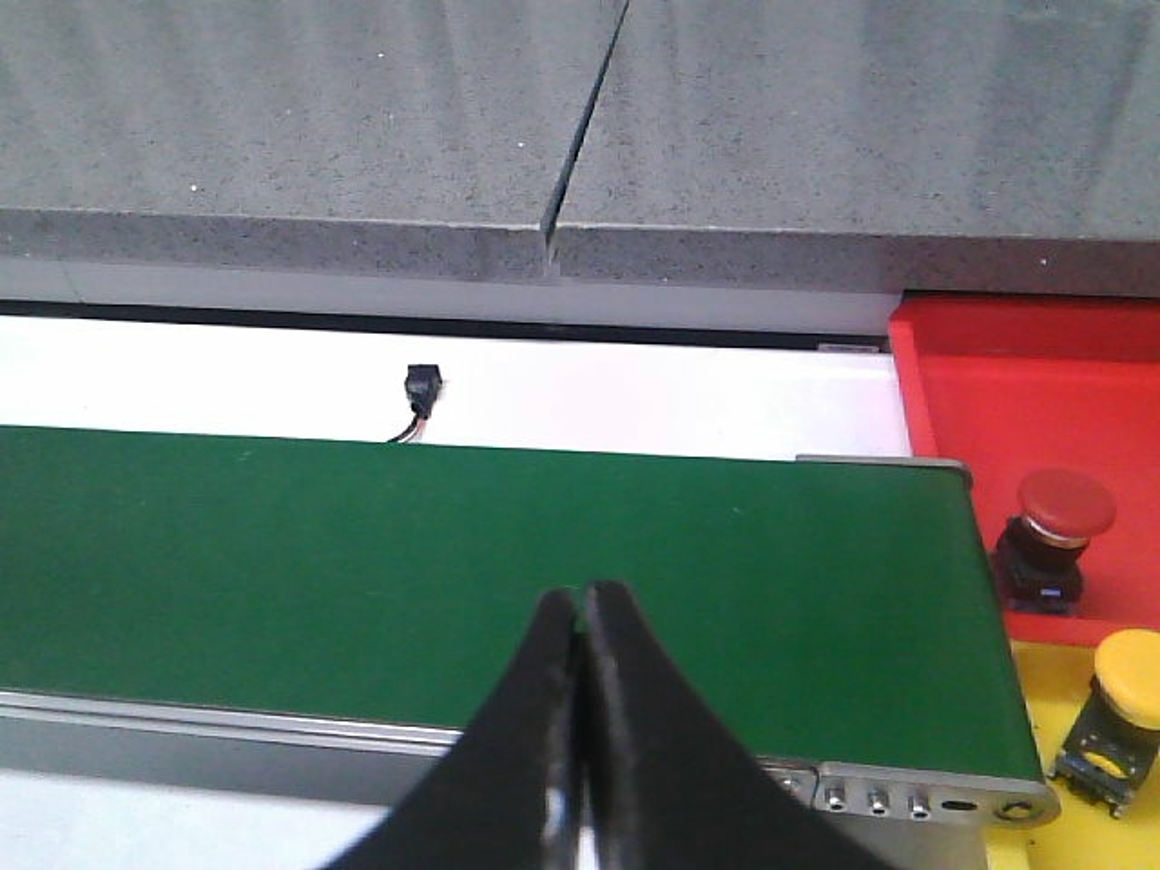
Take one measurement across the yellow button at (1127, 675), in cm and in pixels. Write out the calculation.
Actual size ≈ 3.4 cm
Edge pixels: (1127, 629), (1127, 720)
Apparent size = 720 − 629 = 91 px
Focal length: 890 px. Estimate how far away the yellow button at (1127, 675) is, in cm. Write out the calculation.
Distance = focal length × actual size / apparent size = 890 × 3.4 / 91 = 33.3 cm
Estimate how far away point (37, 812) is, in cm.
39.3
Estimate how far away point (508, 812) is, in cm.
6.7
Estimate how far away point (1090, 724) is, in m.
0.35
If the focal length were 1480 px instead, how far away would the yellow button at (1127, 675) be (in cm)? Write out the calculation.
Distance = focal length × actual size / apparent size = 1480 × 3.4 / 91 = 55.3 cm
